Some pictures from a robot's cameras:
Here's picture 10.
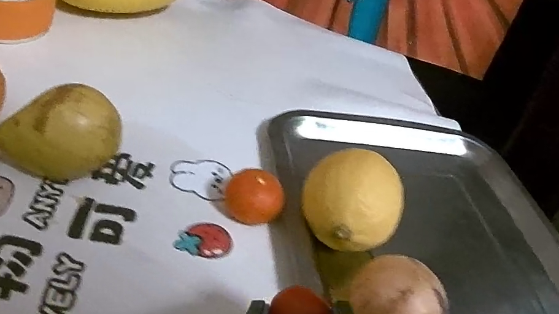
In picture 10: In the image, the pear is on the left.
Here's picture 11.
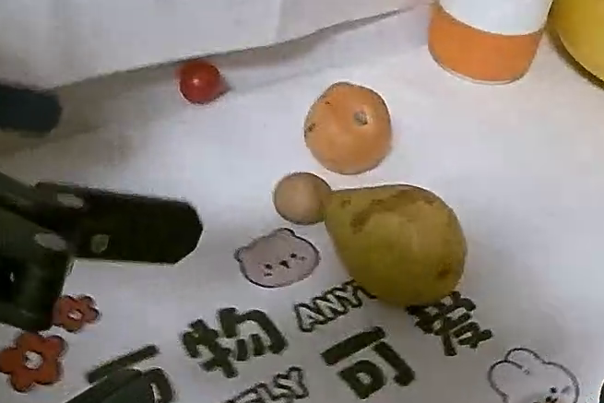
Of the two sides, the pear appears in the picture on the right.
